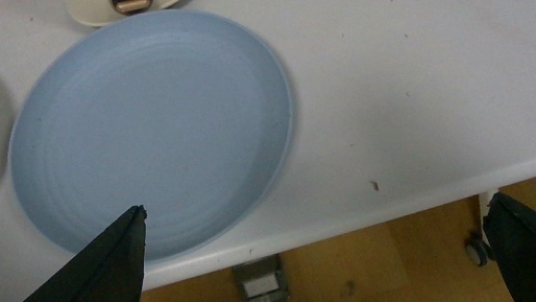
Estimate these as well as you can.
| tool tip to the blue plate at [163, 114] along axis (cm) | 23.0 |
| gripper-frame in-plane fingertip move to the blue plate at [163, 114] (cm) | 9.5 left, 10.7 down |
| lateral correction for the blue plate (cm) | 9.5 left |
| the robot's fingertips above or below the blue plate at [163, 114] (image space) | below |
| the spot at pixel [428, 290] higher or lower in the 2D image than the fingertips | lower |
